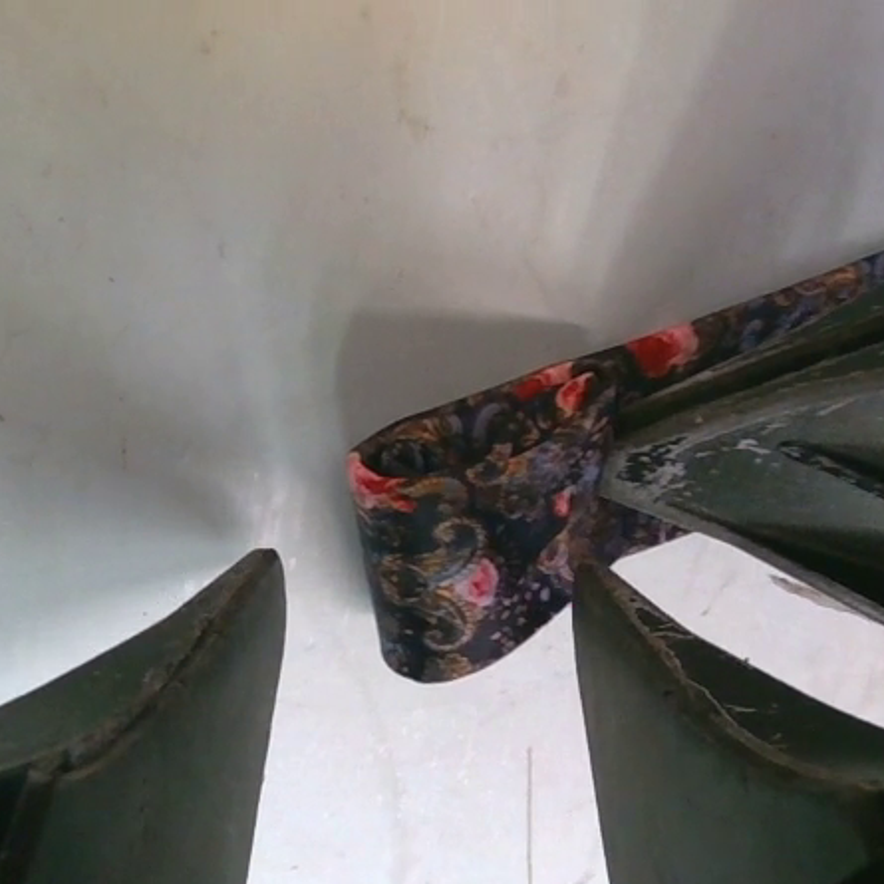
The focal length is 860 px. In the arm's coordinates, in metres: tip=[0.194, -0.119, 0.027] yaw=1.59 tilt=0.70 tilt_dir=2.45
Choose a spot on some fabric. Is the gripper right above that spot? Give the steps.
Fabric: pixel (473, 477)
Spot straight below the gripper: (402, 563)
Error right in the image ≈ 0.015 m
Error up in the image ≈ 0.014 m
Image right, in the arm's axes = (cos(yaw), sin(yaw)) = (cos(1.59), sin(1.59)) = (-0.019, 1.000)
Image up, in the arm's axes = (-sin(yaw), cos(yaw)) = (-1.000, -0.019)
Move = error right × image right + error up × image up = 0.015 × (-0.019, 1.000) + 0.014 × (-1.000, -0.019) = (-0.014, 0.015) m
Target = tip + move = (0.194, -0.119) + (-0.014, 0.015) = (0.180, -0.104) m
Length of the move = √((-0.014)² + 0.015²) = 0.021 m
Lined up (within 0.02 m)? 0.021 ≥ 0.02, so no
